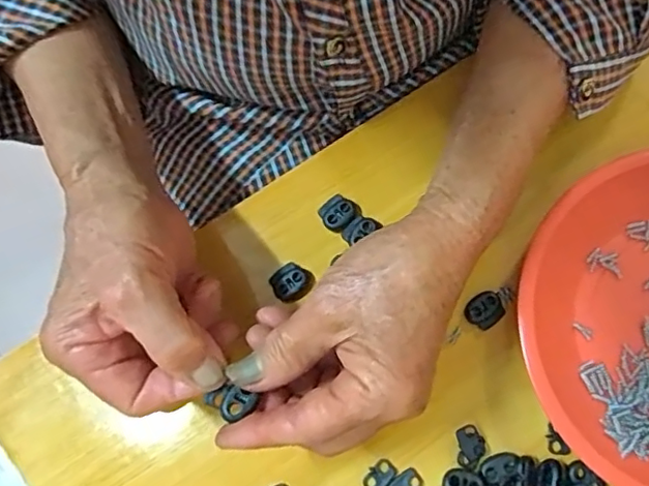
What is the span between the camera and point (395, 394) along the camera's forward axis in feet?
0.77

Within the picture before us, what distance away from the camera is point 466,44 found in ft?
1.24

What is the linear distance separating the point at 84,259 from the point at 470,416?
0.680 feet

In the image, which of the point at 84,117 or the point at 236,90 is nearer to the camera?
the point at 84,117

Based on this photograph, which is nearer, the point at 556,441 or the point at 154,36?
the point at 556,441

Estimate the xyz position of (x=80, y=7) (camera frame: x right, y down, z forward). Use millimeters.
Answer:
(-135, -134, 360)

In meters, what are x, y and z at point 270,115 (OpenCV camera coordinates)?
(-0.032, -0.081, 0.382)

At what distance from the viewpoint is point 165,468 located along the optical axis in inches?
13.23

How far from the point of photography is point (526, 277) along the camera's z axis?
302 millimetres

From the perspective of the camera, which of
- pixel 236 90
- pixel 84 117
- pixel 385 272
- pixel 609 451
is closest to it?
pixel 385 272

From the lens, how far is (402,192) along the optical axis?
35.5 cm

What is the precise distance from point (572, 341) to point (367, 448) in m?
0.13

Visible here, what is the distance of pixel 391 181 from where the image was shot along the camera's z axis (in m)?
0.36

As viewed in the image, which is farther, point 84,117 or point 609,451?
point 84,117

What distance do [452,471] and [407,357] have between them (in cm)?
9.7

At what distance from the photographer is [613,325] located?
1.016ft

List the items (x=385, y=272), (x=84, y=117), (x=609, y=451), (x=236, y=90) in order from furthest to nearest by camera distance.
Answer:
(x=236, y=90), (x=84, y=117), (x=609, y=451), (x=385, y=272)

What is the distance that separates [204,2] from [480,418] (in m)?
0.27

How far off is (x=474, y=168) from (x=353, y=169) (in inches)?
4.07

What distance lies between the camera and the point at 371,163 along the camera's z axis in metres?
0.36

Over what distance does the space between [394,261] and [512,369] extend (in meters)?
0.12

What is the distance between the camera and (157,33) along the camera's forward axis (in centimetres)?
35.1

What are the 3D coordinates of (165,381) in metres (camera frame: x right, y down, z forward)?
(-0.072, 0.064, 0.287)
